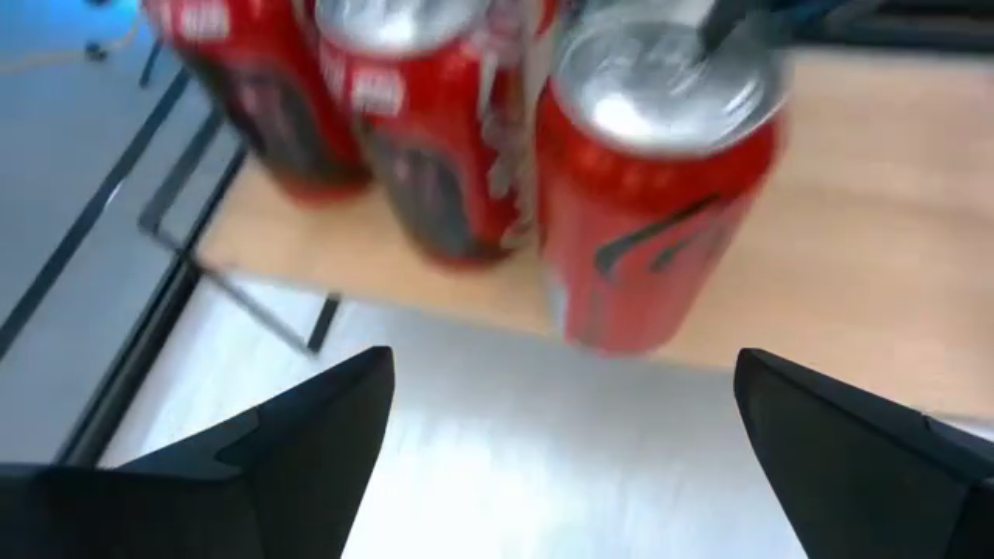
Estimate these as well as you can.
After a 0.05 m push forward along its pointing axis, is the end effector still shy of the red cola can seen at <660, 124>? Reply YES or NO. NO
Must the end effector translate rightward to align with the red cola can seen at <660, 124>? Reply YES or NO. YES
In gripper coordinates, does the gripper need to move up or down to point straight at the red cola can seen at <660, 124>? up
